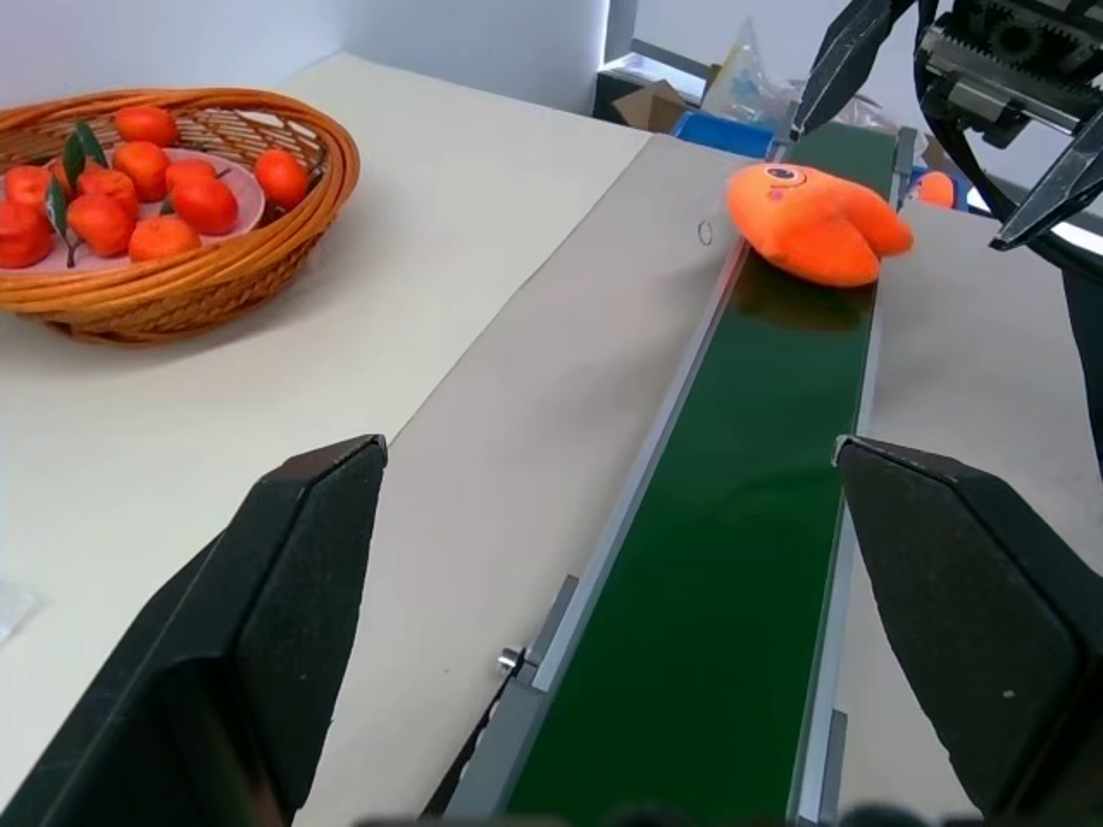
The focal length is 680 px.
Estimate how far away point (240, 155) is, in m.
0.484
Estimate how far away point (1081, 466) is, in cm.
37.9
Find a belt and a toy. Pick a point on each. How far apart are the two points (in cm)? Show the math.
Belt: at (740, 517), depth ≈ 25.6 cm
Toy: at (814, 221), depth ≈ 36.0 cm
Gap in the image plane ≈ 15.9 cm
Depth gap = 36.0 - 25.6 = 10.4 cm
Total distance = √(gap in the image plane² + depth gap²) = √(15.9² + 10.4²) = 19.0 cm
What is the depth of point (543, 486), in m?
0.345
